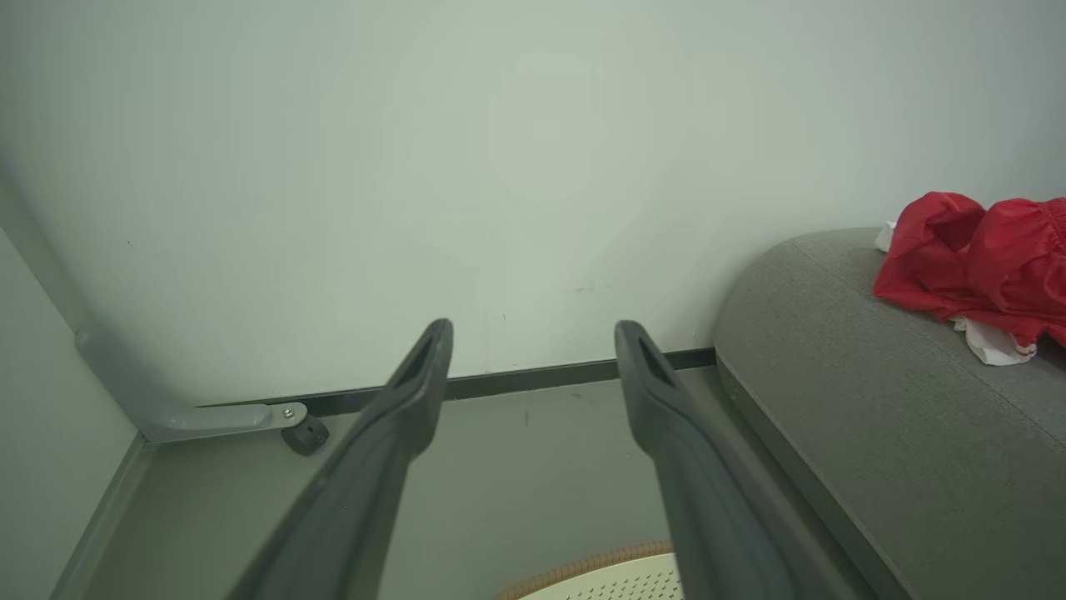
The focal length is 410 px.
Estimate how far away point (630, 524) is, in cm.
56.4
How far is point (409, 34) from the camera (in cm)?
39.3
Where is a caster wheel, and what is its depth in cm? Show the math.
Position in the image: (305, 436)
Endpoints: (289, 447), (323, 424)
Apparent span = sqrt((323 - 289)^2 + (447 - 424)^2) = 41 px
Actual span: about 5.6 cm
Distance = focal length * actual span / apparent span = 410 * 5.6 / 41 = 56.0 cm
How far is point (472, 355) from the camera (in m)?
0.66
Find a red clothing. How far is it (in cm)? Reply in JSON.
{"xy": [975, 263], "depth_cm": 37.8}
